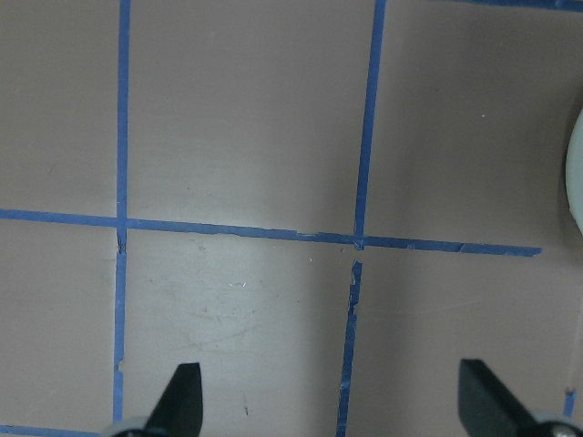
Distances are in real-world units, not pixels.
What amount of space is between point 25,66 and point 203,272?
26.4cm

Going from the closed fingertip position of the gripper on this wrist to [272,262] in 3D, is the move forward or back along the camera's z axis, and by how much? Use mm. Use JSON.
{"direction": "forward", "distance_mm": 271}

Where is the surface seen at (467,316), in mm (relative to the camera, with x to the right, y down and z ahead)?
(179, 99, 436)

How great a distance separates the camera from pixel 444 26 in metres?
0.40

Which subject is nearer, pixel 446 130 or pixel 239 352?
pixel 446 130

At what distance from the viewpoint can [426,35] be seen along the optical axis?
0.40 metres

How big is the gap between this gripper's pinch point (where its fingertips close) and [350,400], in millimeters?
323

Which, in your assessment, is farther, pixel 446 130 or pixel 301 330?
pixel 301 330

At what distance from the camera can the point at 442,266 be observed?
1.409 ft

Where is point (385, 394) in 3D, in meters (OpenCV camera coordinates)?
(0.098, 0.186, 0.449)

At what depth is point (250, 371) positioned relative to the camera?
0.45 meters

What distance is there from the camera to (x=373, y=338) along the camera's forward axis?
44.1 centimetres

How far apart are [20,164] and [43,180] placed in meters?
0.03

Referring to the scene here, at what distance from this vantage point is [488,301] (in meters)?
0.43

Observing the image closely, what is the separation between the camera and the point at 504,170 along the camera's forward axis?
1.365 feet

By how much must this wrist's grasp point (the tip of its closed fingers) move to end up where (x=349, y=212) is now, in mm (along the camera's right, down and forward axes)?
(43, -65, 263)

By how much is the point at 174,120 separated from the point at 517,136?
335 millimetres

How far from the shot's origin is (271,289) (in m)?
0.43

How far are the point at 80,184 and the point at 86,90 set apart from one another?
0.09m

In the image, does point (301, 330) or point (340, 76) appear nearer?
point (340, 76)

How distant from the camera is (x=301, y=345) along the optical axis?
0.44m

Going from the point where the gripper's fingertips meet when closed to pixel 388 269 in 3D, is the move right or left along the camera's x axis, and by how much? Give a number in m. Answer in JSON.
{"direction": "right", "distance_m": 0.084}

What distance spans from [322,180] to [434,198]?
11.3cm

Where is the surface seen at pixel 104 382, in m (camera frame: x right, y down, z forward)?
(-0.203, 0.174, 0.451)

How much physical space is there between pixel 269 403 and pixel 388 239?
0.22 metres
